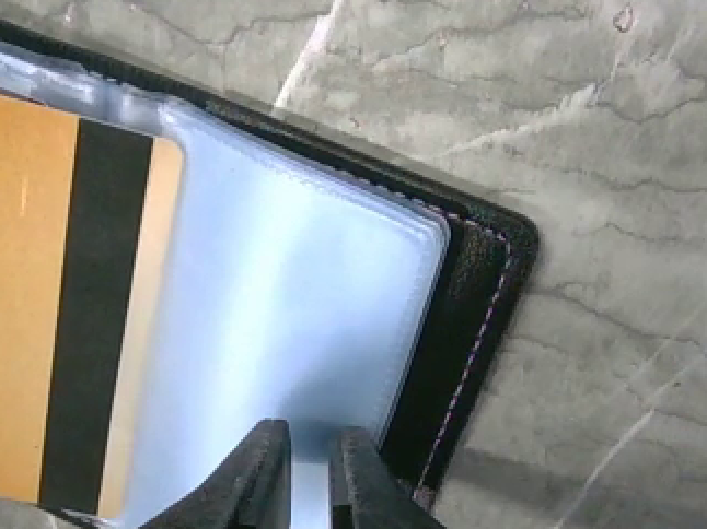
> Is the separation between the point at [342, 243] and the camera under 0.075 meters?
No.
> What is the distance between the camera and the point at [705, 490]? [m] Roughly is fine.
About 0.13 meters.
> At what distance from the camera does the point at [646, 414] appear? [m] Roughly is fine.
About 0.13 meters.
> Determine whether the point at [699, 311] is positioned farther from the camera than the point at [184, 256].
No.
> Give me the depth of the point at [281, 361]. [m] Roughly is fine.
About 0.15 meters.
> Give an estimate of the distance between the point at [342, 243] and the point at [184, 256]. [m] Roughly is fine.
About 0.03 meters.
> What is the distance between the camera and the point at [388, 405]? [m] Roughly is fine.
About 0.14 meters.
